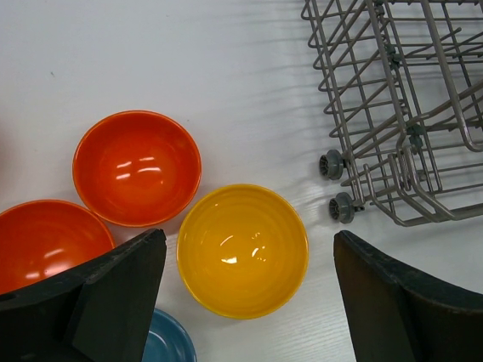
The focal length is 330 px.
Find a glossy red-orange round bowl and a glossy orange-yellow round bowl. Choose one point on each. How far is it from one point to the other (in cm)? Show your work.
Glossy red-orange round bowl: at (137, 160), depth: about 32.6 cm
Glossy orange-yellow round bowl: at (242, 245), depth: about 33.5 cm
Difference across the image: about 13.3 cm
Depth difference = 33.5 - 32.6 = 0.9 cm
Distance = sqrt(difference across the image^2 + depth difference^2) = sqrt(13.3^2 + 0.9^2) = 13.3 cm
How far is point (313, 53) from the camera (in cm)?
43.1
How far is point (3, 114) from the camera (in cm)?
33.3
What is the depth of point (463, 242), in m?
0.421
